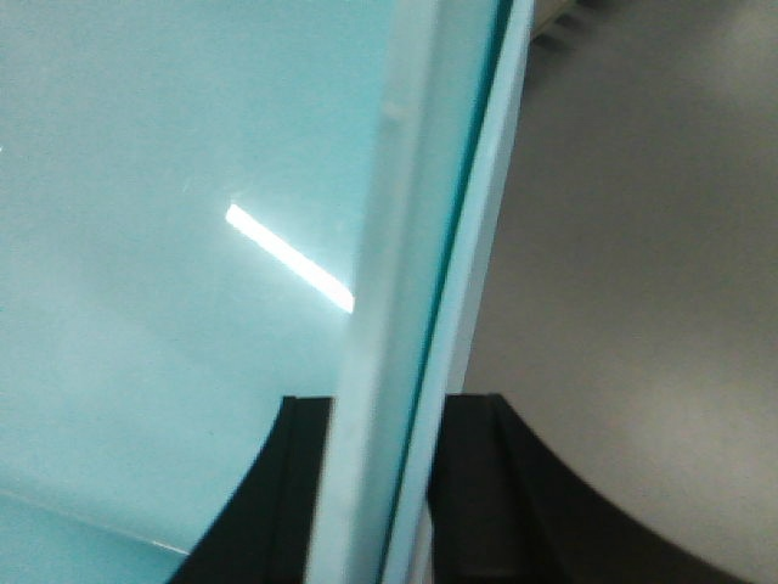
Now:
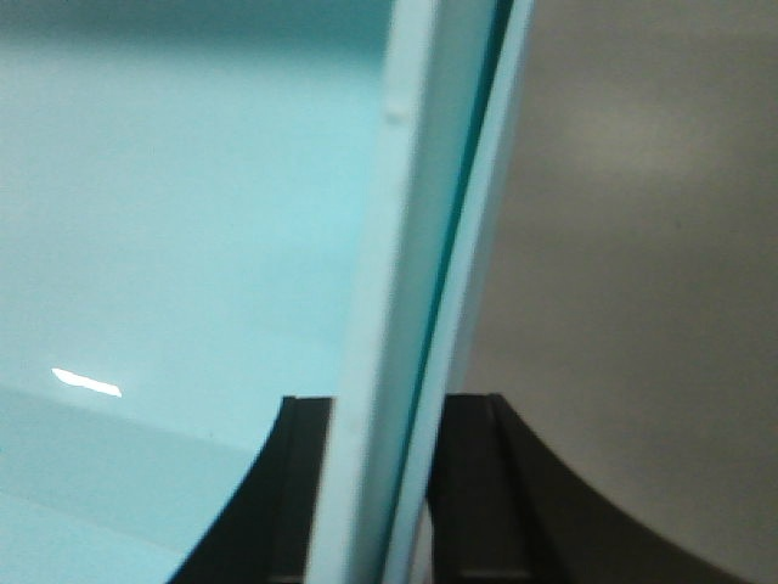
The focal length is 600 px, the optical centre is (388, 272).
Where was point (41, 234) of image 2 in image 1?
[44, 232]
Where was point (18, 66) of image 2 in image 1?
[21, 65]
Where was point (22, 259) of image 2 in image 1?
[25, 257]
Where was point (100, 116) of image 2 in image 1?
[103, 114]
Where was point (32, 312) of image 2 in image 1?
[35, 309]
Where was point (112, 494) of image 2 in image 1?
[114, 491]
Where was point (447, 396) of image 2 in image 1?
on the gripper
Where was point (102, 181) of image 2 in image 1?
[105, 180]
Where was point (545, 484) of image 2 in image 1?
on the gripper
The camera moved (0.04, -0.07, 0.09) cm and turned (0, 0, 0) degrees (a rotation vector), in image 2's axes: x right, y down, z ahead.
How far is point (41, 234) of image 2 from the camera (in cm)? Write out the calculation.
Match in image 1: (44, 232)
Lens distortion: small
Without the rotation = (44, 232) rotated by (0, 0, 0) degrees = (44, 232)
Shift in x = 44 − 41 = 3 px, too small to triangulate
Depth ≈ 21.3 cm
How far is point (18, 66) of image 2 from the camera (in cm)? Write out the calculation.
Match in image 1: (21, 65)
Lens distortion: small
Without the rotation = (21, 65) rotated by (0, 0, 0) degrees = (21, 65)
Shift in x = 21 − 18 = 3 px, too small to triangulate
Depth ≈ 21.0 cm
